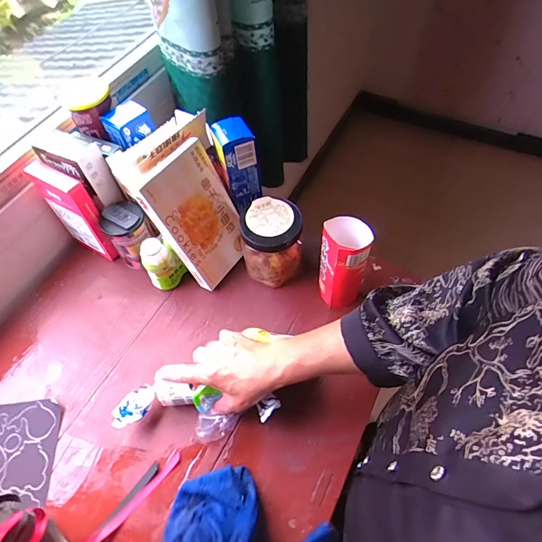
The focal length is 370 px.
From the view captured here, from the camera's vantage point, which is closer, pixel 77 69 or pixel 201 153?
pixel 201 153

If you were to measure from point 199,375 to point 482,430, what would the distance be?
29.8 cm

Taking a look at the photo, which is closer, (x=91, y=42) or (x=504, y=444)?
(x=504, y=444)

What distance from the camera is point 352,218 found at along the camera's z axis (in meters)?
0.472

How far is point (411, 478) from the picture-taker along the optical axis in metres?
0.283

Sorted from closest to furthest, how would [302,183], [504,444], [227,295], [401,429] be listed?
[504,444]
[401,429]
[227,295]
[302,183]

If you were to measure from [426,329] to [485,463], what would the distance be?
15.6cm

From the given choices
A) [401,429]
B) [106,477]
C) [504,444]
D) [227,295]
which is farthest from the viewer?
[227,295]

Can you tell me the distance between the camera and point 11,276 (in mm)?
586

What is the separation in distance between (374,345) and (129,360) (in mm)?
354

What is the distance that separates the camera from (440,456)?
0.261 meters

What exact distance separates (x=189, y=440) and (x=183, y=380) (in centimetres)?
8.9

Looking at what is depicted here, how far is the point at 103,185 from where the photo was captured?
1.816 ft

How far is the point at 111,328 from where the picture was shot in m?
0.571

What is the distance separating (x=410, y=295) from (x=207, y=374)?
0.808 ft

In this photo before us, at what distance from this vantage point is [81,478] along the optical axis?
46.6 centimetres

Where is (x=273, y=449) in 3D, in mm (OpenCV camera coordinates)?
(3, 224, 467)

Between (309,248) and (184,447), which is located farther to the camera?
(309,248)

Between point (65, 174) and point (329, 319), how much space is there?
0.437m

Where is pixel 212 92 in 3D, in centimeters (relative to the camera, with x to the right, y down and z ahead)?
(-10.5, -31.8, 66.4)

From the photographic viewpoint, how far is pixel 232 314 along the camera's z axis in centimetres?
56.9

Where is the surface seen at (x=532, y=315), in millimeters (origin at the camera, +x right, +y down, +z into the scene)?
(182, 31, 258)

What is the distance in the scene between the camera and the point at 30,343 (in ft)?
1.848
